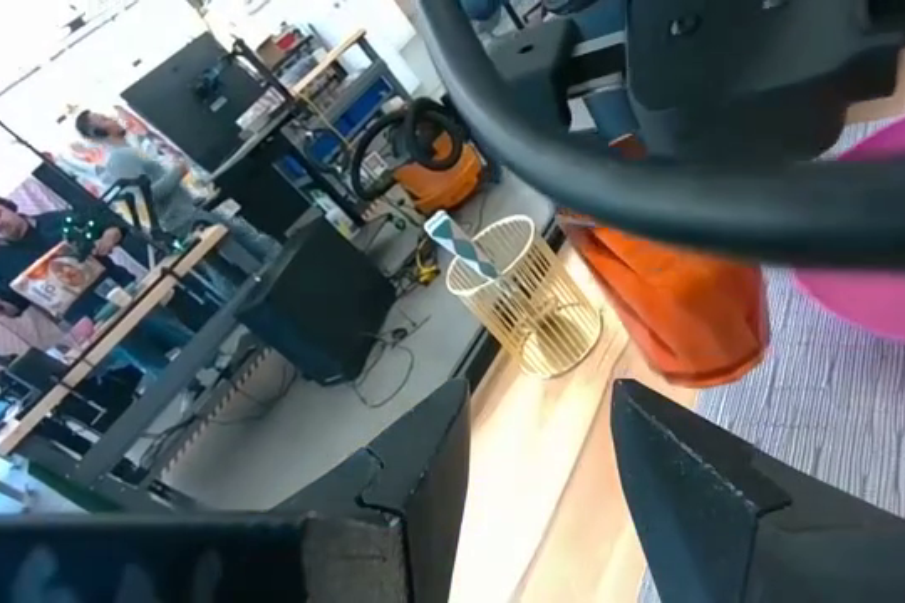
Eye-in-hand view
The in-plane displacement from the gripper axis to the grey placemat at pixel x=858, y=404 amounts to 17.5 centimetres to the right and 8.4 centimetres down.
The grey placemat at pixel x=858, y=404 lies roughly 24.1 centimetres from the fingertips.
